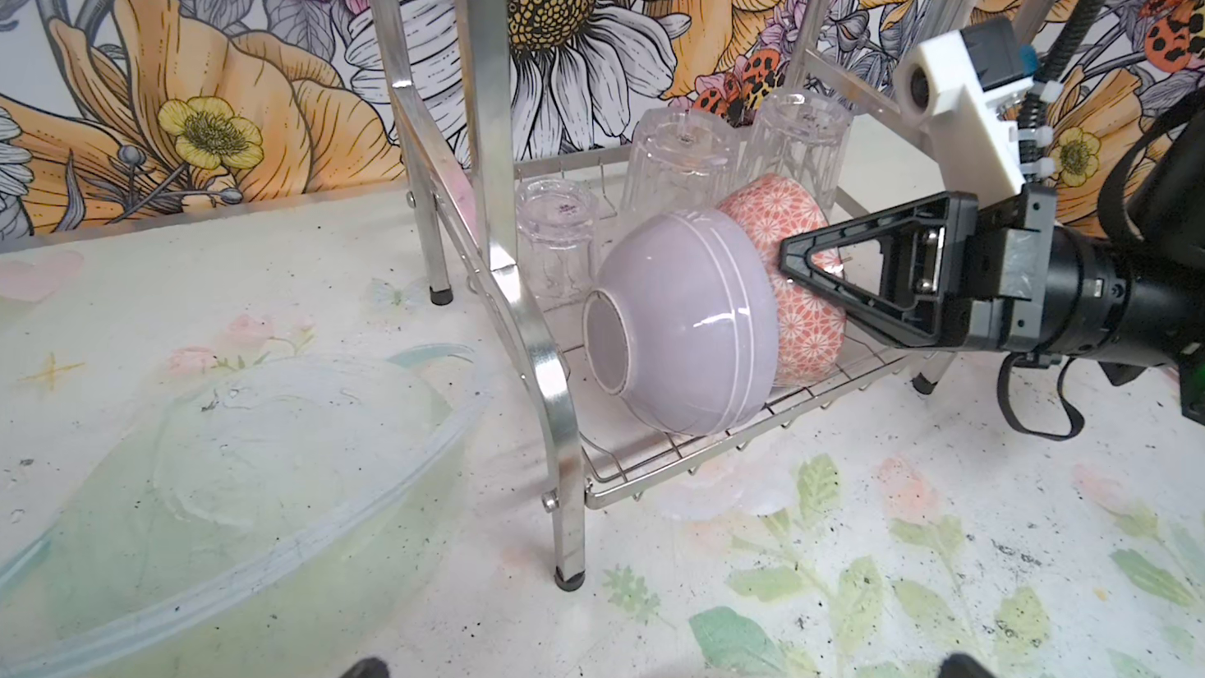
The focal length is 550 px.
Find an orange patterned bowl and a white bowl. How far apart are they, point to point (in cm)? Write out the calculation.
Orange patterned bowl: at (771, 204), depth: about 28.6 cm
White bowl: at (678, 314), depth: about 25.0 cm
Gap in the image plane: about 7.5 cm
Depth gap = 28.6 - 25.0 = 3.6 cm
Total distance = sqrt(gap in the image plane^2 + depth gap^2) = sqrt(7.5^2 + 3.6^2) = 8.3 cm
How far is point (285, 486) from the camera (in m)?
0.31
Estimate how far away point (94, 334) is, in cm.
35.3
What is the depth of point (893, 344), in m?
0.28
